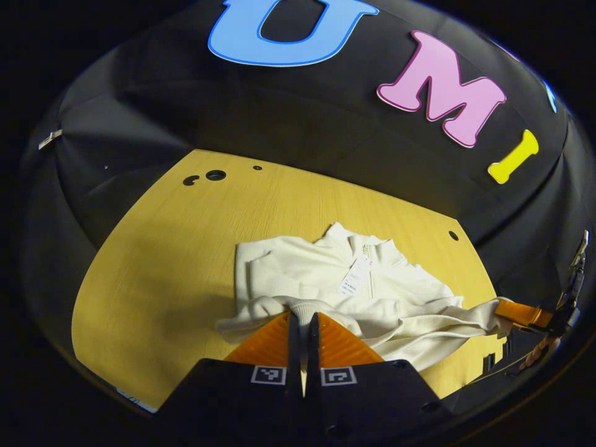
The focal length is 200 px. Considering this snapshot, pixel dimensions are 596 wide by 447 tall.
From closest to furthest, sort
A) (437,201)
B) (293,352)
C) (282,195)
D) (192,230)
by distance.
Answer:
(293,352) → (192,230) → (282,195) → (437,201)

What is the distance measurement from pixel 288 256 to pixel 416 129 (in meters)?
0.42

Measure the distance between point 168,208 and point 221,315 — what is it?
28.4 centimetres

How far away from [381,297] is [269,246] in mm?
239

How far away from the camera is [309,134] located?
44.7 centimetres

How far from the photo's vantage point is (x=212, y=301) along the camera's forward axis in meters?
0.26

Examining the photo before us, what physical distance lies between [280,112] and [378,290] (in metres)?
0.49

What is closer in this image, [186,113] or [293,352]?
[293,352]

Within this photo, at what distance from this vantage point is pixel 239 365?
62 mm

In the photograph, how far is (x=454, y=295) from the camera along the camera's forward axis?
0.37 metres

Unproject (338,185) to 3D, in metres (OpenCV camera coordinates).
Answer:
(0.122, -0.132, 0.583)

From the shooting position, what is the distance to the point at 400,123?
345mm

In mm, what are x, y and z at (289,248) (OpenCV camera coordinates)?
(-15, 52, 358)

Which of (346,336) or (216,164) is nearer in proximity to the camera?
(346,336)

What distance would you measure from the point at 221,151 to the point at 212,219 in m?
0.29

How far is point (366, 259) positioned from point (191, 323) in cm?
35.6

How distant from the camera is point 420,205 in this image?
24.04 inches

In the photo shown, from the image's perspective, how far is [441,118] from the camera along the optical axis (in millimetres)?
286

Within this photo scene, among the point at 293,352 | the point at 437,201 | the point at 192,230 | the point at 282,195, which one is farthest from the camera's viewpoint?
the point at 437,201

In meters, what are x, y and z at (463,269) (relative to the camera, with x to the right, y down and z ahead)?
(0.528, 0.163, 0.458)

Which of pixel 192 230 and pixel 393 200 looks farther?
pixel 393 200

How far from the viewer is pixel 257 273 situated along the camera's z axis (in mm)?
294

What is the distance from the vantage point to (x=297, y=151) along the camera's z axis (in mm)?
512
